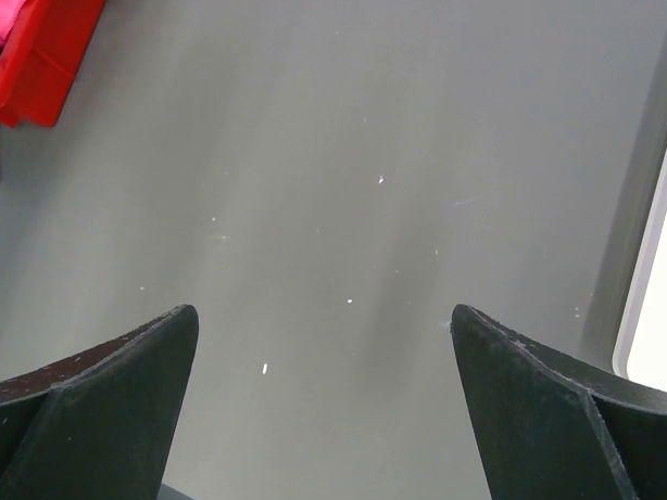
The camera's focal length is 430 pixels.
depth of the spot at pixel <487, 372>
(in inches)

4.5 inches

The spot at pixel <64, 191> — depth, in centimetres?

43.7 centimetres

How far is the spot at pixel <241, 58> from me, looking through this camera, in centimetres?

42.4 centimetres

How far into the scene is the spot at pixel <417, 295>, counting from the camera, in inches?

13.2 inches

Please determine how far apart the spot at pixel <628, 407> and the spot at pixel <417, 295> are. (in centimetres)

27.2 centimetres

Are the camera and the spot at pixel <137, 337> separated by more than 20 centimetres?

no

